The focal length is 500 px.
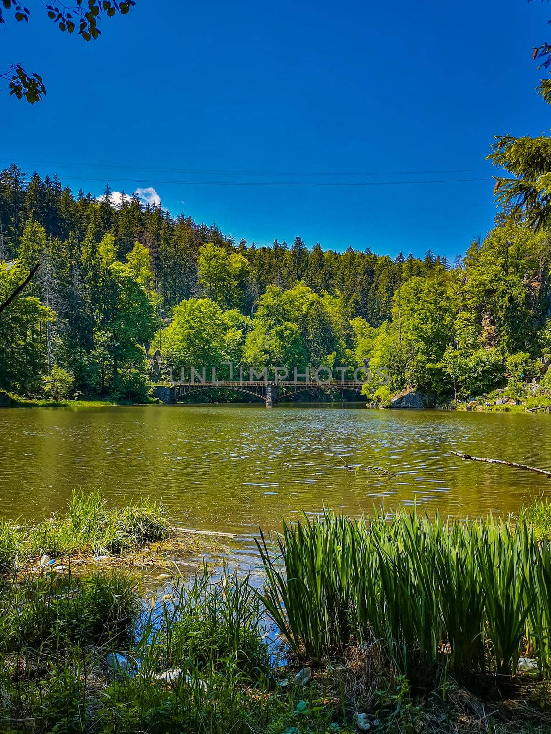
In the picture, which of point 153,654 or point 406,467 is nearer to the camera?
point 153,654

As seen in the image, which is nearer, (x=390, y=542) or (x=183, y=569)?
(x=390, y=542)

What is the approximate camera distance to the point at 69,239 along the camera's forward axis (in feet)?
215

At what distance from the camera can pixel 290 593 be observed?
10.8 ft

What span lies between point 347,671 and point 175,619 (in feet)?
5.04

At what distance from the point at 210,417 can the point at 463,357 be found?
1039 inches

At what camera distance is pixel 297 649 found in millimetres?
3361

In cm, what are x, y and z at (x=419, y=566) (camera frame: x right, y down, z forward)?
(87, 120, 301)

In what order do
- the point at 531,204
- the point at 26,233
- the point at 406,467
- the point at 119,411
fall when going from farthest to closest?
the point at 26,233 > the point at 119,411 > the point at 406,467 > the point at 531,204

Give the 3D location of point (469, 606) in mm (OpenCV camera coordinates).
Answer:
(1108, 1369, 2845)

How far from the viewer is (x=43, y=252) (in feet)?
210

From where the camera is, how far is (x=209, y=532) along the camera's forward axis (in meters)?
7.64

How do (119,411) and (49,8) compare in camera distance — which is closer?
(49,8)

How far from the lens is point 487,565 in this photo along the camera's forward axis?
2989 millimetres

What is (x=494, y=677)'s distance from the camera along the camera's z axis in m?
2.92

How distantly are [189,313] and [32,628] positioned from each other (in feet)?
242

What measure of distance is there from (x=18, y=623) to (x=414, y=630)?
2.59 m

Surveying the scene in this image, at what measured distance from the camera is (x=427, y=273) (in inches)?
2985

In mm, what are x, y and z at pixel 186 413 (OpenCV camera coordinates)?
(-7878, 4110, 44368)

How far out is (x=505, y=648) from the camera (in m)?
2.86

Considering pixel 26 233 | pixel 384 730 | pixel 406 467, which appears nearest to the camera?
pixel 384 730

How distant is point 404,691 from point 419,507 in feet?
25.5

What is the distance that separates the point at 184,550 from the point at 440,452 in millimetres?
13992
